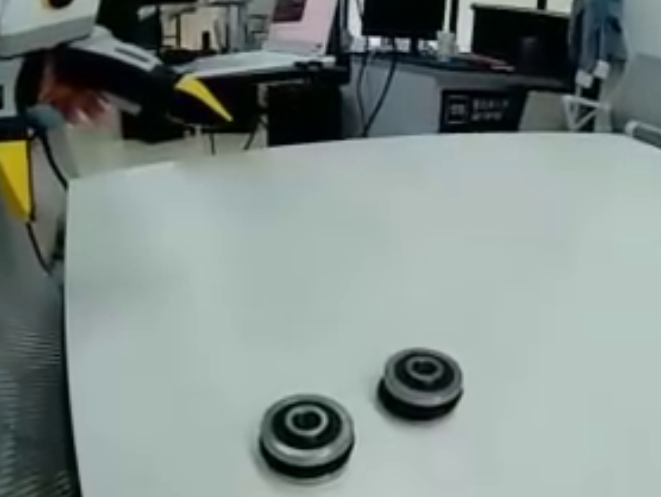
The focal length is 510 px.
Q1. Before I pick it up, is the small metal wheel @ (303, 429) wider than 4 in? Write 1 for yes and 0 for no.
A1. 0

